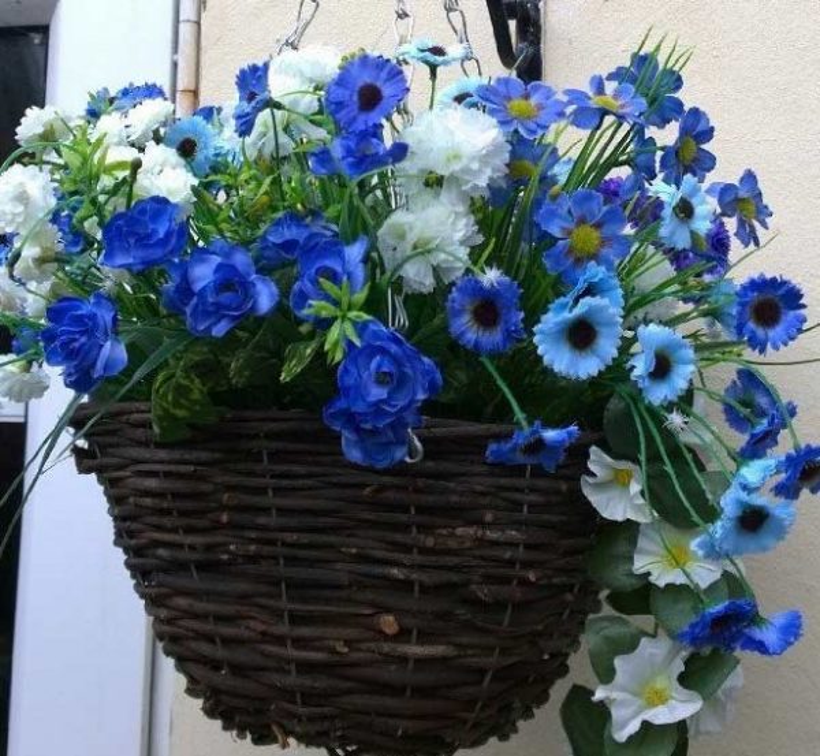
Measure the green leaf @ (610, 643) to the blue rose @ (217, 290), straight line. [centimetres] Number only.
37.8
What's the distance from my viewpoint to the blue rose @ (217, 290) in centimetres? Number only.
110.6
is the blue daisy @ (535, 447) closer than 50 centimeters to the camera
no
